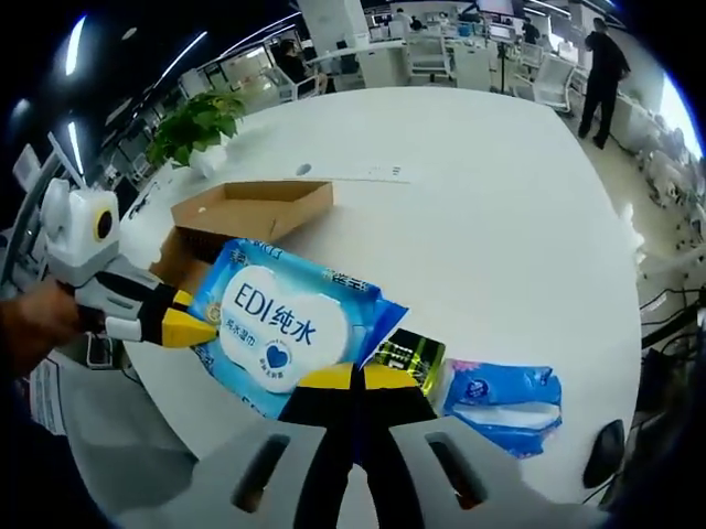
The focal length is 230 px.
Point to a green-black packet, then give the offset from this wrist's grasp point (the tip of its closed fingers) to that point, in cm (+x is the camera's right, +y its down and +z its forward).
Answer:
(406, 356), offset (4.6, 4.9, 10.6)

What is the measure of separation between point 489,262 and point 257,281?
27.0cm

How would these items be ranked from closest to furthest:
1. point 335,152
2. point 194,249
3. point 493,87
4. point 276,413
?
point 276,413 < point 194,249 < point 335,152 < point 493,87

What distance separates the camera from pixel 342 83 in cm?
335.6

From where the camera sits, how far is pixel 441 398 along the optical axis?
16.5 centimetres

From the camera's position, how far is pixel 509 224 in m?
0.29

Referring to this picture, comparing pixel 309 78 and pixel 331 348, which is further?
pixel 309 78

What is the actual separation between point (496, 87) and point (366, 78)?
172.3cm

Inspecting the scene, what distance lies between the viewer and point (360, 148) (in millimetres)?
486

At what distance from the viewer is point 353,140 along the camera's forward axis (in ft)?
1.69

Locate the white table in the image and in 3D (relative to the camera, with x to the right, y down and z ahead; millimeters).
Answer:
(485,219), at (196, -61, 303)

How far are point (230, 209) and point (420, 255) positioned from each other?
365 mm

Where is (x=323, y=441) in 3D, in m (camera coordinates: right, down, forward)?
(-0.009, 0.053, 0.053)

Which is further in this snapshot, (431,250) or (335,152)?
(335,152)

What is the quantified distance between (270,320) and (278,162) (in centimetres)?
52.9

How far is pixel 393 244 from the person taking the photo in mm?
322

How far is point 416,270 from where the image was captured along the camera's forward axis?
291 millimetres

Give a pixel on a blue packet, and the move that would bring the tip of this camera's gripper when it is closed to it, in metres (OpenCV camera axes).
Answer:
(507, 395), offset (0.117, 0.057, 0.011)

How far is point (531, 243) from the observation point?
0.860 ft

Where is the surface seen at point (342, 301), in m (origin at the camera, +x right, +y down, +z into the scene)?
(-0.007, 0.024, 0.135)
